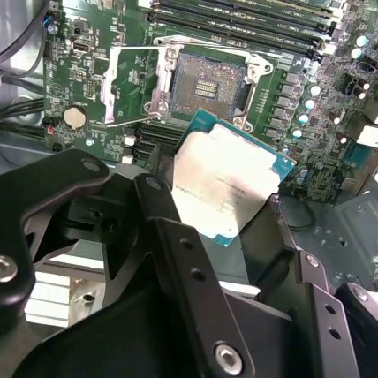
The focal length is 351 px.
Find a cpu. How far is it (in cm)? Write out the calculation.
Pixel: (227, 172)
Endpoints: (174, 154), (262, 205)
Size in pixels = √((262 − 174)² + (205 − 154)²) = 102 px
Actual size ≈ 4.3 cm
Distance from the camera = focal length × actual size / size in pixels = 351 × 4.3 / 102 = 14.8 cm
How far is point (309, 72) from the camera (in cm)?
29.8
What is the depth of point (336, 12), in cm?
27.1
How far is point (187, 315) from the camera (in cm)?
6.8
